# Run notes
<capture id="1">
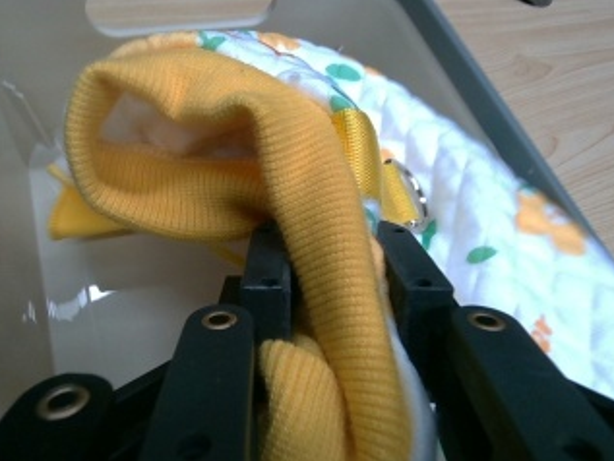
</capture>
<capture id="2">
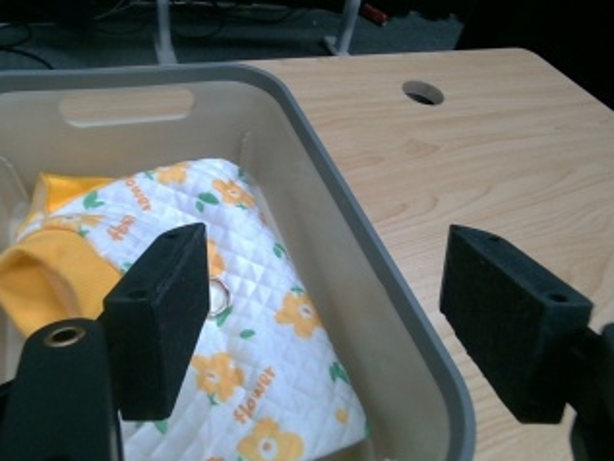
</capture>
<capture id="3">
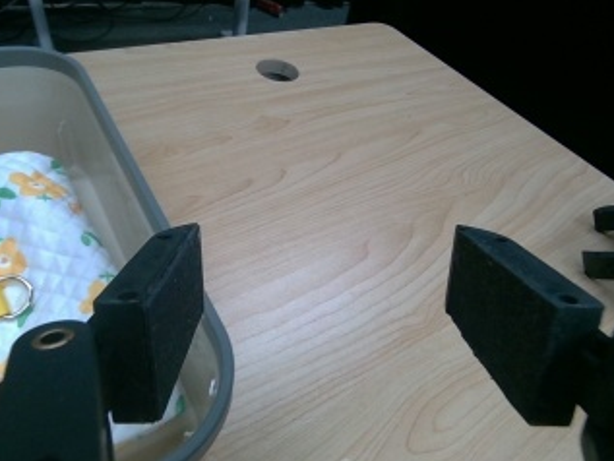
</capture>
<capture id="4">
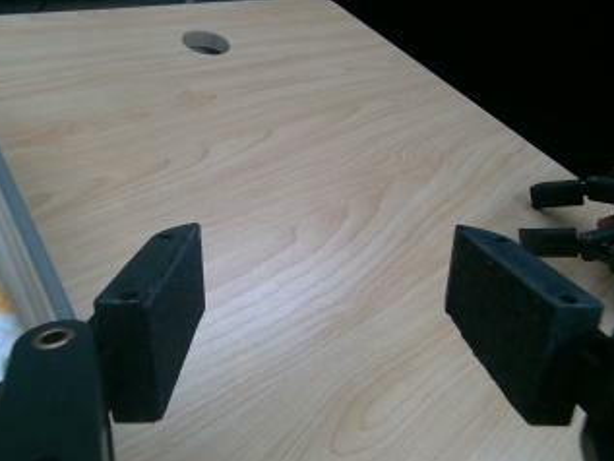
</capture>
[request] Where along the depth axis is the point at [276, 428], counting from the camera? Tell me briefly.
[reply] The point at [276, 428] lies at roughly 21.1cm from the camera.
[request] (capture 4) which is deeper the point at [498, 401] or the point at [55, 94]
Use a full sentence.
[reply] Between the point at [498, 401] and the point at [55, 94], the one lying at greater depth is the point at [55, 94].
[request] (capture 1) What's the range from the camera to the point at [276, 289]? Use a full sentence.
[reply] Along the camera's viewing axis, the point at [276, 289] is 7.6cm out.
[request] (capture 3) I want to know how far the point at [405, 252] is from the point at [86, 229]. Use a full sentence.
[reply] The 3D distance between the point at [405, 252] and the point at [86, 229] comes to 22.7cm.
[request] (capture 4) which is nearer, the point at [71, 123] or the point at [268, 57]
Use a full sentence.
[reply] Of the two, the point at [71, 123] and the point at [268, 57], the one nearest the camera is the point at [71, 123].
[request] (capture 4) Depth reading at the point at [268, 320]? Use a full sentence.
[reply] Relative to the camera, the point at [268, 320] sits at a depth of 24.8cm.
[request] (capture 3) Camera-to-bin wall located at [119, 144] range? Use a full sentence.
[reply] The bin wall located at [119, 144] has a depth from the camera of 21.5cm.
